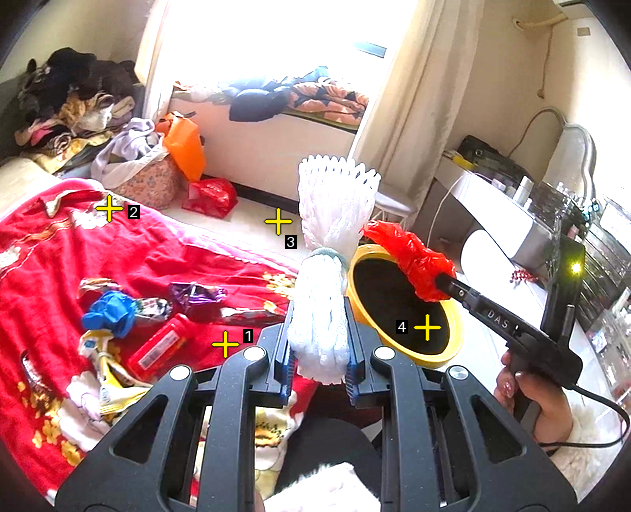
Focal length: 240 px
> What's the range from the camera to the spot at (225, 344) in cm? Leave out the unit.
25.5
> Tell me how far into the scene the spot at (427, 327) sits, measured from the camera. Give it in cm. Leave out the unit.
46.7
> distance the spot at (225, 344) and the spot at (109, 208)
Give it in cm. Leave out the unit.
42.1
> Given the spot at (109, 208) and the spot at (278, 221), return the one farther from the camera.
spot at (278, 221)
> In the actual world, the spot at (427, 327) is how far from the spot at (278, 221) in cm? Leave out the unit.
123.1
